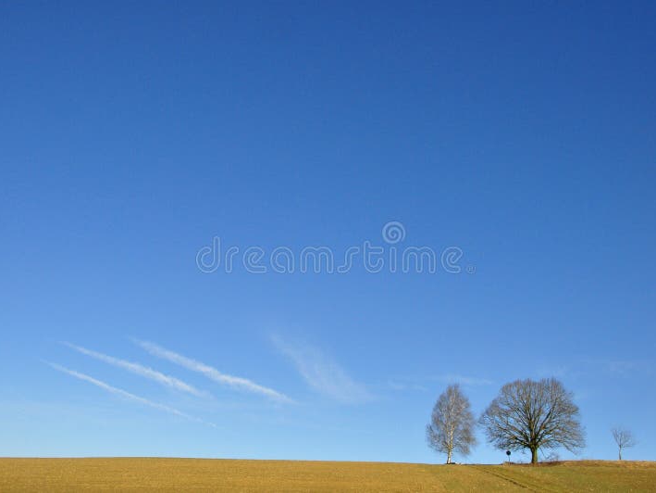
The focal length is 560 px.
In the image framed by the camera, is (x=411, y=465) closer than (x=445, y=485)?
No

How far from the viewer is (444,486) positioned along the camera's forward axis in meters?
48.2

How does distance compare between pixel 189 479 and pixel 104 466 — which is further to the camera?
pixel 104 466

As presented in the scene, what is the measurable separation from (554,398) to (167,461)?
168 ft

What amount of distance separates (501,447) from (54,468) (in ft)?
181

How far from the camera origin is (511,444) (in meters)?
75.9

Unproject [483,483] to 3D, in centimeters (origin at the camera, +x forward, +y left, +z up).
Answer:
(5046, -1401, -2129)

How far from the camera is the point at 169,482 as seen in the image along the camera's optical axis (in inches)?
1839

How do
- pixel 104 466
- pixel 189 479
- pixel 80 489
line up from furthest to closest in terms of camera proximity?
pixel 104 466 → pixel 189 479 → pixel 80 489

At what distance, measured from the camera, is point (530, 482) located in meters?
51.8

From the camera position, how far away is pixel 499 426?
77295mm

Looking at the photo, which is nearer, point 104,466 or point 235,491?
point 235,491

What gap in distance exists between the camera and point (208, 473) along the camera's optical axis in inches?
2124

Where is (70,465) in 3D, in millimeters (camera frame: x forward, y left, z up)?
(58761, 26680, -22714)

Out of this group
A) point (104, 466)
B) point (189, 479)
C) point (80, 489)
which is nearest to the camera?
point (80, 489)

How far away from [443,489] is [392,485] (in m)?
4.29

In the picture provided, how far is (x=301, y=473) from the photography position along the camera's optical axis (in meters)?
55.9

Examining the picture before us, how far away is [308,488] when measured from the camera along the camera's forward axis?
44276 millimetres

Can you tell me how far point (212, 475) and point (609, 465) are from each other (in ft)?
156

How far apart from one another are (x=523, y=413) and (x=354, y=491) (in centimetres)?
4208

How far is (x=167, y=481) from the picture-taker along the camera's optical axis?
155 ft

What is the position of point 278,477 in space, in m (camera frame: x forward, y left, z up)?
(51.29, 4.54, -21.03)

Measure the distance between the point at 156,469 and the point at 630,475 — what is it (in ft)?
160
